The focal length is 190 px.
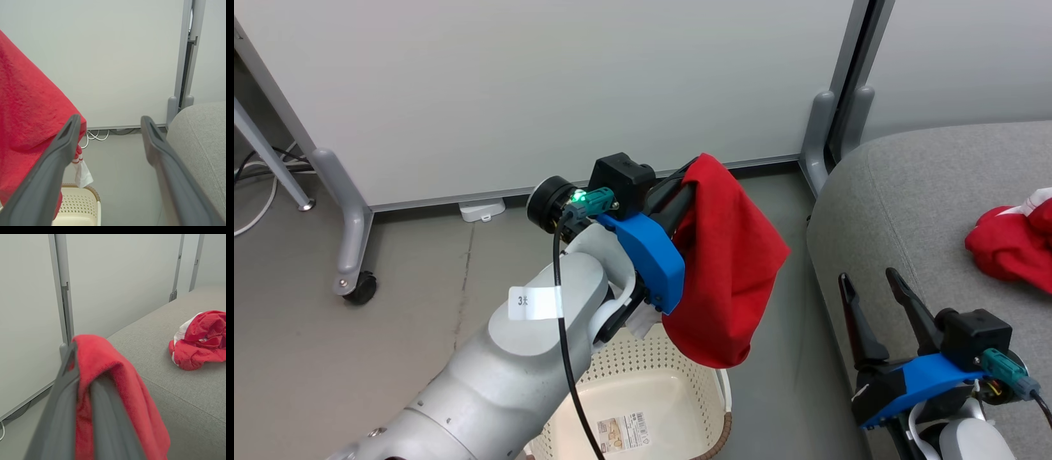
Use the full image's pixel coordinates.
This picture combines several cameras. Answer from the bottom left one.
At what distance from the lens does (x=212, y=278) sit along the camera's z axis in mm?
1359

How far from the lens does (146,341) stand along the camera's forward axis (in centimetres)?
59.9

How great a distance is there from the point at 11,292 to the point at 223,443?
66.1cm

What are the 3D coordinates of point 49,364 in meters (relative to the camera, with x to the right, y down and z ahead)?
(-0.275, 0.079, 0.786)

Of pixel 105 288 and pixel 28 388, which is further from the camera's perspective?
pixel 105 288

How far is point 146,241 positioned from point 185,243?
19.45 inches

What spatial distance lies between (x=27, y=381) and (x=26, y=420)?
17.2 cm

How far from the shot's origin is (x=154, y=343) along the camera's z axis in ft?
1.917

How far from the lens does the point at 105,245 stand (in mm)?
799

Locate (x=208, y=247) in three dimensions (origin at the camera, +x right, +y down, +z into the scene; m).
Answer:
(0.646, -0.674, 1.284)

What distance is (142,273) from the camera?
1114 mm

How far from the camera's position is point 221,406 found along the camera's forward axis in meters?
0.412

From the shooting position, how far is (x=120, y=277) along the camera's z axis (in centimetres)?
96.2

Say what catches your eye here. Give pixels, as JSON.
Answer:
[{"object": "red garment", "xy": [126, 393]}]

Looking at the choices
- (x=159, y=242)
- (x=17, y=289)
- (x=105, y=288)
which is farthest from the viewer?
(x=159, y=242)

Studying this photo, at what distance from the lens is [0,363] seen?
0.598 m

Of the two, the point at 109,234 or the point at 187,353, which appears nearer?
the point at 187,353

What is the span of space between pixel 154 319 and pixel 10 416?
2.365 ft
